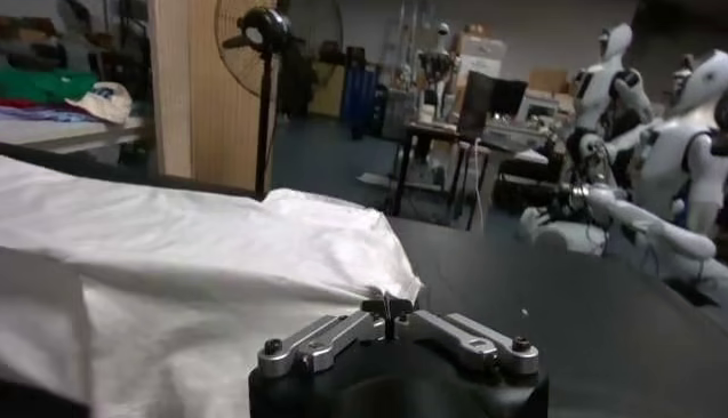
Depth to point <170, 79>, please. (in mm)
Estimated at 1141 mm.
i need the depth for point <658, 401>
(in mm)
305 mm from the camera.
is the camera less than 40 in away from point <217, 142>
no
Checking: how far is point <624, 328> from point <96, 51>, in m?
The distance is about 3.172 m.
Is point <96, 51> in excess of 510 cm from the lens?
no
